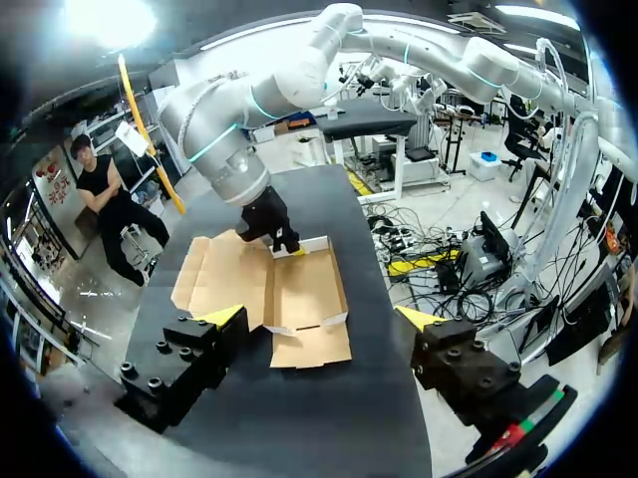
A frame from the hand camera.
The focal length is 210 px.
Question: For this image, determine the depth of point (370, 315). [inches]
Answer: 14.2 in

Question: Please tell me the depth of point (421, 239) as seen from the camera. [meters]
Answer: 1.427 m

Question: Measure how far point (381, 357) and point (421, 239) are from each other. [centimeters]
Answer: 130.6 cm

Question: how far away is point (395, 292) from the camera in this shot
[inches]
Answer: 44.8 in

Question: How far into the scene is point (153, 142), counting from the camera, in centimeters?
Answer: 264.0 cm

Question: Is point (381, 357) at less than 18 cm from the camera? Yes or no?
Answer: No

